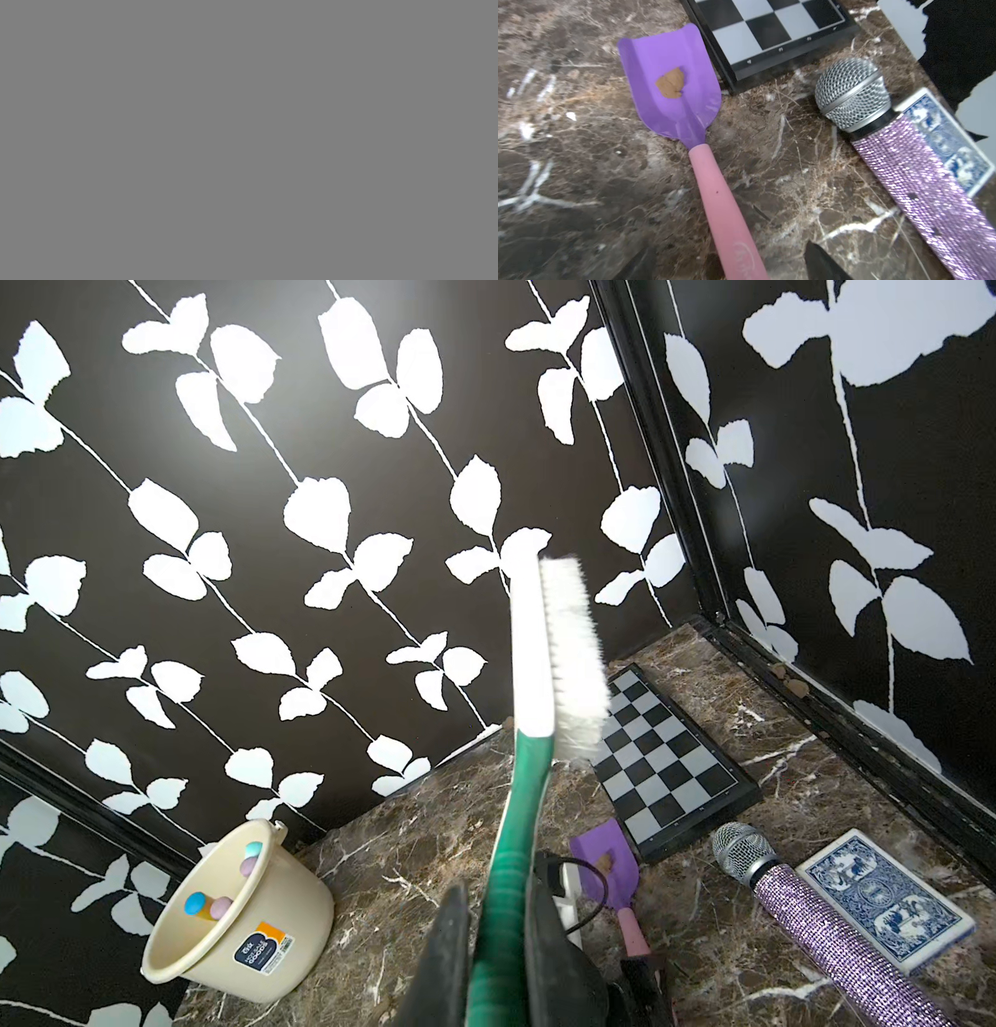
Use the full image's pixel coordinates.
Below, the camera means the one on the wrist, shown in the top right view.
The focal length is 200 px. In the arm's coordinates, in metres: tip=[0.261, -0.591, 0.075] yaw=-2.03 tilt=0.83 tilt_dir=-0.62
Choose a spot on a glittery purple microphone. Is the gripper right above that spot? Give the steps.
Glittery purple microphone: at (926, 184)
Where the gripper would land: (719, 244)
Gap right in the picture: about 0.147 m
Gap up in the picture: about 0.035 m
Picture right, in the arm's axes = (cos(yaw), sin(yaw)) = (cos(-2.03), sin(-2.03)) = (-0.443, -0.896)
Picture up, in the arm's axes = (-sin(yaw), cos(yaw)) = (0.896, -0.443)
Move = gap right * picture right + gap up * picture up = 0.147 * (-0.443, -0.896) + 0.035 * (0.896, -0.443) = (-0.034, -0.147) m
Target = tip + move = (0.261, -0.591) + (-0.034, -0.147) = (0.227, -0.738) m
Distance to move = sqrt((-0.034)^2 + (-0.147)^2) = 0.151 m
Lined up (within 0.02 m)? 0.151 >= 0.02, so no
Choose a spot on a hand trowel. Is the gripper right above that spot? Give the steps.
Hand trowel: at (725, 214)
Where the gripper would land: (719, 244)
Gap right in the picture: about 0.003 m
Gap up in the picture: about 0.016 m
Picture right, in the arm's axes = (cos(yaw), sin(yaw)) = (cos(-2.03), sin(-2.03)) = (-0.443, -0.896)
Picture up, in the arm's axes = (-sin(yaw), cos(yaw)) = (0.896, -0.443)
Move = gap right * picture right + gap up * picture up = 0.003 * (-0.443, -0.896) + 0.016 * (0.896, -0.443) = (0.013, -0.010) m
Target = tip + move = (0.261, -0.591) + (0.013, -0.010) = (0.274, -0.601) m
Distance to move = sqrt(0.013^2 + (-0.010)^2) = 0.016 m
Lined up (within 0.02 m)? 0.016 < 0.02, so yes
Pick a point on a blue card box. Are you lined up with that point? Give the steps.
Blue card box: at (954, 150)
Where the gripper would land: (719, 244)
Gap right in the picture: about 0.213 m
Gap up in the picture: about 0.066 m
Picture right, in the arm's axes = (cos(yaw), sin(yaw)) = (cos(-2.03), sin(-2.03)) = (-0.443, -0.896)
Picture up, in the arm's axes = (-sin(yaw), cos(yaw)) = (0.896, -0.443)
Move = gap right * picture right + gap up * picture up = 0.213 * (-0.443, -0.896) + 0.066 * (0.896, -0.443) = (-0.035, -0.220) m
Target = tip + move = (0.261, -0.591) + (-0.035, -0.220) = (0.226, -0.811) m
Distance to move = sqrt((-0.035)^2 + (-0.220)^2) = 0.223 m
Lined up (within 0.02 m)? 0.223 >= 0.02, so no
